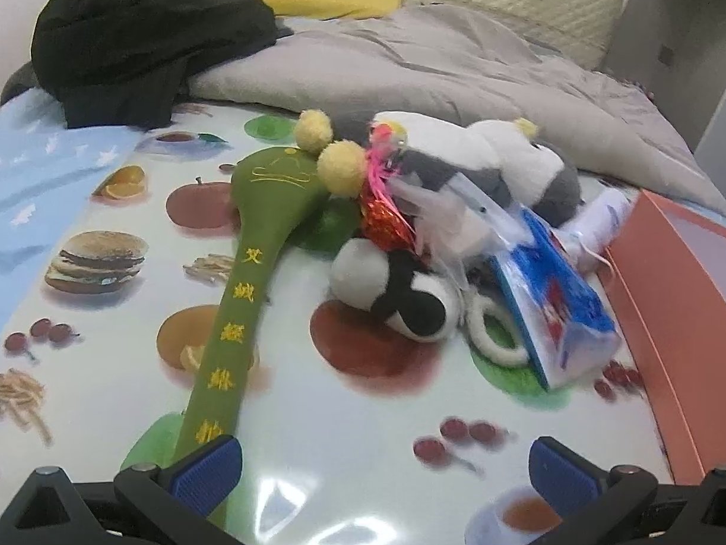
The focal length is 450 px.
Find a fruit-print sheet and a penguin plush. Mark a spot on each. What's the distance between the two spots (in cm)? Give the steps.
Fruit-print sheet: at (339, 402), depth ≈ 29.4 cm
Penguin plush: at (392, 286), depth ≈ 32.3 cm
Offset in the image plane ≈ 8.8 cm
Depth offset = 32.3 − 29.4 = 2.9 cm
Straight-line distance = √(offset in the image plane² + depth offset²) = √(8.8² + 2.9²) = 9.3 cm
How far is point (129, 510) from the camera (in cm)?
7.5
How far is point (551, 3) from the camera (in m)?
1.432
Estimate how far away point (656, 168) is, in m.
0.716
